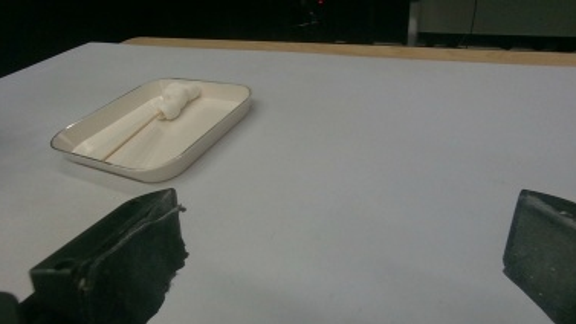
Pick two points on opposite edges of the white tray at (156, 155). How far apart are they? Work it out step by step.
Actual size ≈ 15.7 cm
Edges: (93, 167), (237, 86)
Size in the image = √((237 - 93)² + (167 - 86)²) = 165 px
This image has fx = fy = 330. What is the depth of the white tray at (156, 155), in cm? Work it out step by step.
Distance = focal length × actual size / size in the image = 330 × 15.7 / 165 = 31.4 cm
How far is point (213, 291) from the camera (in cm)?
18.3
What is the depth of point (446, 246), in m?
0.188
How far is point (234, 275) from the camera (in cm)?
19.0
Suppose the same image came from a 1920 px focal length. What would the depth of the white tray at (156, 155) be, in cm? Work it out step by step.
Distance = focal length × actual size / size in the image = 1920 × 15.7 / 165 = 182.7 cm
